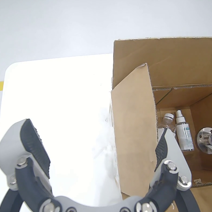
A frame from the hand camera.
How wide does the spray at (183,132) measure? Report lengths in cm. I'd say 4.1 centimetres.
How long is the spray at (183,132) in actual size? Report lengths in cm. My estimate is 13.5 centimetres.
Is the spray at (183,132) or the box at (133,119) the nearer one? That would be the box.
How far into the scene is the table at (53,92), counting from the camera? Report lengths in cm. Around 48.9 centimetres.
